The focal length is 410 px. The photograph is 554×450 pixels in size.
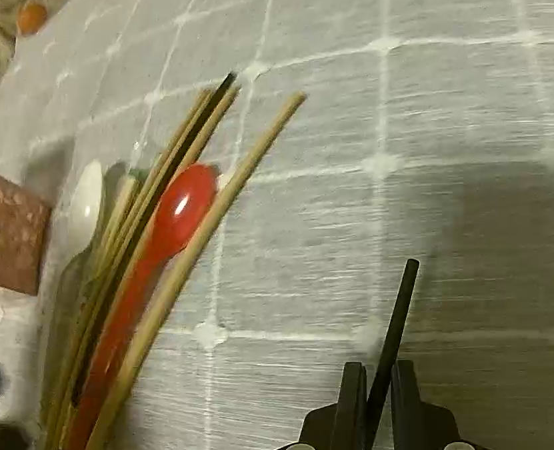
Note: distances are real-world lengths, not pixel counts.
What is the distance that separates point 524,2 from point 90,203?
9.93 inches

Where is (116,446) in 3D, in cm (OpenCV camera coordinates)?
(-8.8, 10.5, 17.4)

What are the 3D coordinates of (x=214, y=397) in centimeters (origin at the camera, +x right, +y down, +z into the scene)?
(-2.9, 7.0, 15.9)

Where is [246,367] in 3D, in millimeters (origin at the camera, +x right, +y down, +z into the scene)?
(-14, 56, 158)

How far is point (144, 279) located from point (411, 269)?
4.81 inches

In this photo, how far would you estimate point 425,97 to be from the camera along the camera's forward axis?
0.165 metres

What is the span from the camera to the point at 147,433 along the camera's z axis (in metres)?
0.169

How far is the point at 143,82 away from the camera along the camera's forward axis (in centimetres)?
25.8

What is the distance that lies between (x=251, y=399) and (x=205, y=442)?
31mm

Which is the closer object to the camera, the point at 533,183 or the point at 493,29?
the point at 533,183

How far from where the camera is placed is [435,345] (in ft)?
0.421

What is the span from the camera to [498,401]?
11.2 centimetres

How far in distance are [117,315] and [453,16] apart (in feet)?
0.723

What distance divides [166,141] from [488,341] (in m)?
0.191

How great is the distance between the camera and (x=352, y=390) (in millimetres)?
99

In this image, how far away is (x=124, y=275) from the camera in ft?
0.646

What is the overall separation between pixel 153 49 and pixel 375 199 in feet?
0.684

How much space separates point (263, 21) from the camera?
0.229 m

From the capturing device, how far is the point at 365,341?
0.460ft

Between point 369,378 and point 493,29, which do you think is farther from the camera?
point 493,29

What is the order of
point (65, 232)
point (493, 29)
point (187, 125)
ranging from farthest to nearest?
point (65, 232) > point (187, 125) > point (493, 29)

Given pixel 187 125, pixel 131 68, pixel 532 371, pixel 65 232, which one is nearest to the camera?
pixel 532 371

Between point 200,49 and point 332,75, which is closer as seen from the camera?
point 332,75
